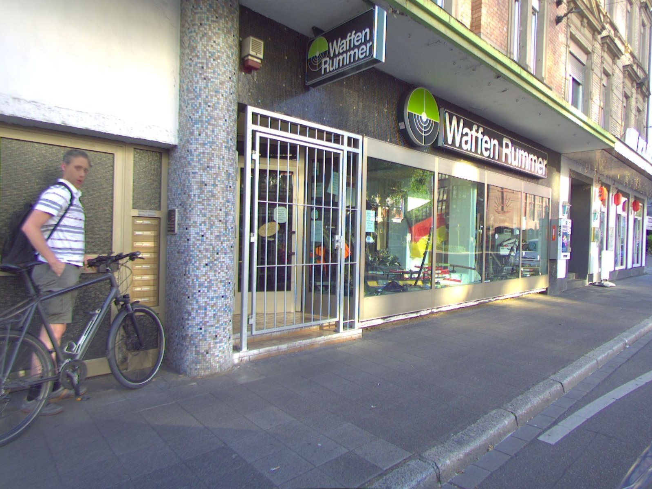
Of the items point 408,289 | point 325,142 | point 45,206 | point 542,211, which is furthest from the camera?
point 542,211

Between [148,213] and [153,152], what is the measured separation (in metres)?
0.60

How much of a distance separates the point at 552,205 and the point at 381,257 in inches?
220

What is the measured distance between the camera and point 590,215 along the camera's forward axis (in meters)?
12.8

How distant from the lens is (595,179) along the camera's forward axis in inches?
494

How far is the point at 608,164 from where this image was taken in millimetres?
12125

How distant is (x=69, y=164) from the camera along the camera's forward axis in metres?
3.34

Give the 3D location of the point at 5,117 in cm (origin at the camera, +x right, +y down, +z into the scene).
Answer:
(-258, -99, 335)

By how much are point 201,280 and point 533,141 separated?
835 cm

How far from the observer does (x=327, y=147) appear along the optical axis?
201 inches

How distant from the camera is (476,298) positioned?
302 inches

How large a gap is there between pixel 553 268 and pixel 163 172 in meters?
9.96

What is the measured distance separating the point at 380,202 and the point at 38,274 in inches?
228

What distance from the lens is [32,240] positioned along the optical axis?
122 inches

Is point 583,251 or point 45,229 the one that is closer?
point 45,229

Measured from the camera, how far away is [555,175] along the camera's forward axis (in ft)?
33.6

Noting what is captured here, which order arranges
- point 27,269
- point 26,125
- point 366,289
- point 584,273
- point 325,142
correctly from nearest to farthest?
point 27,269, point 26,125, point 325,142, point 366,289, point 584,273

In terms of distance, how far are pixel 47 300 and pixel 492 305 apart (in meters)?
7.52

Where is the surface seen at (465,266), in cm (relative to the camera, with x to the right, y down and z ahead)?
(282, 42, 810)

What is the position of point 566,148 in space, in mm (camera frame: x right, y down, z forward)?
(6316, -2436, 10363)

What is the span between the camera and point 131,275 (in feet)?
13.6

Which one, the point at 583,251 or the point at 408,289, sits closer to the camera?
the point at 408,289

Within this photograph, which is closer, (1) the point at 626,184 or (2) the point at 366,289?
(2) the point at 366,289
